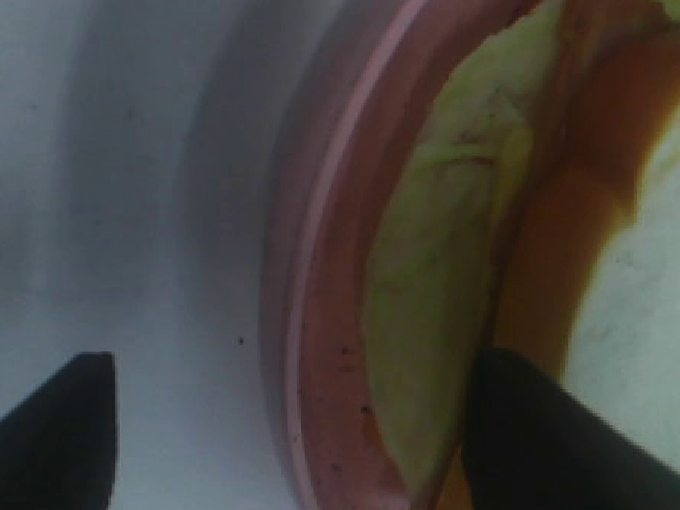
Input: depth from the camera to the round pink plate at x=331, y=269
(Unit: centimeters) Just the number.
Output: 16.6
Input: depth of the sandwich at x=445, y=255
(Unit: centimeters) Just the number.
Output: 16.5
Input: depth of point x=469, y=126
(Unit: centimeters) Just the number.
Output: 15.9
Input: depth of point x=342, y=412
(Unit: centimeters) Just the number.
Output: 17.8
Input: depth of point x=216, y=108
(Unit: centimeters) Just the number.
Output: 15.2
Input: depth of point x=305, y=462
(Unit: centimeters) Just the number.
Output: 17.8
